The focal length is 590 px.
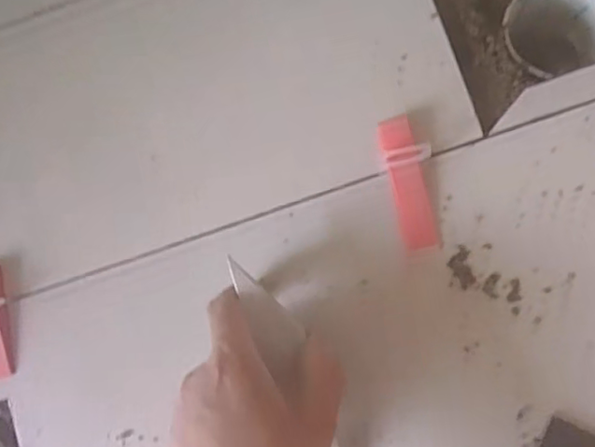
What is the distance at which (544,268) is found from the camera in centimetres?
35.2

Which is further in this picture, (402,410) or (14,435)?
(14,435)

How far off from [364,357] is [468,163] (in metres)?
0.135

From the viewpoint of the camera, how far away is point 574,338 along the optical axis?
1.141 ft

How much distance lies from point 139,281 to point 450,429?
0.710 ft

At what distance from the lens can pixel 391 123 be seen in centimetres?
35.6

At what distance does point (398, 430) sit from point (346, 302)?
8.3cm

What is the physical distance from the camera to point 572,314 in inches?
13.73

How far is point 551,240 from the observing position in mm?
352

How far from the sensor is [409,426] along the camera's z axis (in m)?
0.362

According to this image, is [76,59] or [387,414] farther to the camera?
[76,59]

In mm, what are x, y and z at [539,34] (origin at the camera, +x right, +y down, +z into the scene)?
(200, -156, 474)

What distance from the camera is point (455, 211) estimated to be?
0.360 m

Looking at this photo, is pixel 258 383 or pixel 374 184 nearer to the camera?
pixel 258 383

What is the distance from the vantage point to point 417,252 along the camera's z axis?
36.3cm

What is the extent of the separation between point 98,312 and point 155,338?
0.040 metres

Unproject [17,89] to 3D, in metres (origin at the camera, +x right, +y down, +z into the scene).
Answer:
(-0.273, -0.131, 0.577)

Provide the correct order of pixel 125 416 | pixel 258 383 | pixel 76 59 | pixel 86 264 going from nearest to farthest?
pixel 258 383 < pixel 125 416 < pixel 86 264 < pixel 76 59

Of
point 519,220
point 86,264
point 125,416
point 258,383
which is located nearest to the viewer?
point 258,383

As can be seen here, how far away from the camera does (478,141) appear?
0.362 m

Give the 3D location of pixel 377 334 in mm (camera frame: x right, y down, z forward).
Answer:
(50, 68, 365)

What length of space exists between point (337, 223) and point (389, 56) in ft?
0.379

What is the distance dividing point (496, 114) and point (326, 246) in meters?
0.136
